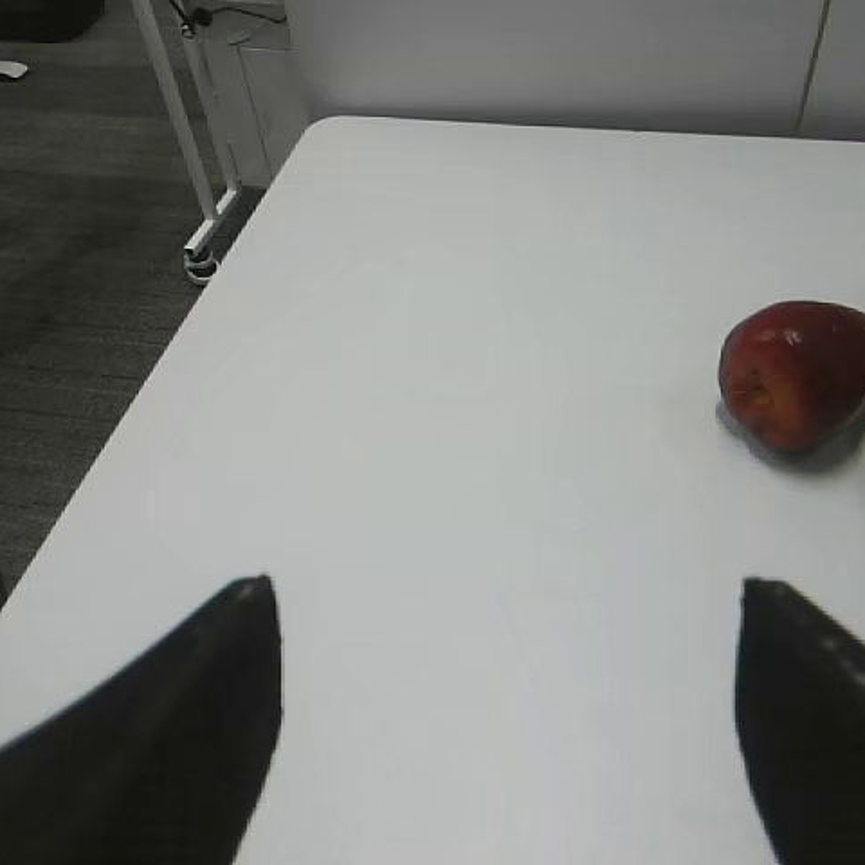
Should the TCP slide left or right to align with the red apple near (797,373)? Reply in plain English. -> Confirmed: right.
How far should I advance the hand so its fingertips are level with the red apple near (797,373)? Reply in plain English. -> Roughly 30.4 cm.
